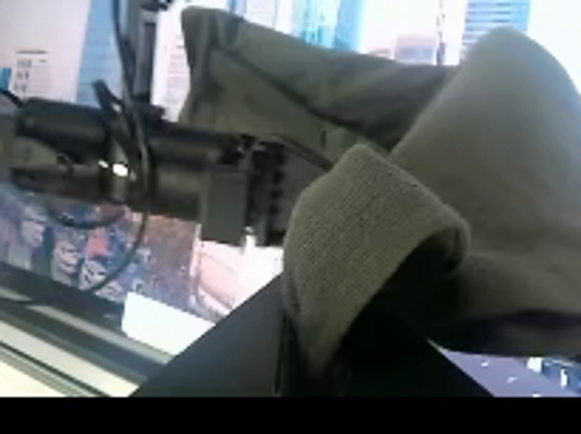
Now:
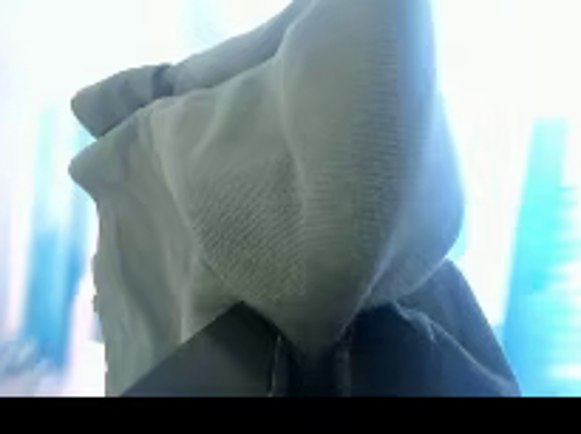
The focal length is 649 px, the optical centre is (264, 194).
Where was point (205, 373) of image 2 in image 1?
on the gripper
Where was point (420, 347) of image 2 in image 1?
on the gripper
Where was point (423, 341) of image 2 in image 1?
on the gripper
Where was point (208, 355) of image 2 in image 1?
on the gripper
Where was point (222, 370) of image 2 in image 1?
on the gripper
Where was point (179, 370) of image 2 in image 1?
on the gripper
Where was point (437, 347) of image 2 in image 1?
on the gripper
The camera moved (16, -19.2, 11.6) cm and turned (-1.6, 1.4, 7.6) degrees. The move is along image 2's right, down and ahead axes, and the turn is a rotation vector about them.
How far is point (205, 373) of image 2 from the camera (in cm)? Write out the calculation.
In image 1: it moves with the camera, so can't triangulate
Estimated depth ≈ 10.4 cm
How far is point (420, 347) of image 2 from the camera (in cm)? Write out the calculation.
In image 1: it moves with the camera, so can't triangulate
Estimated depth ≈ 11.5 cm
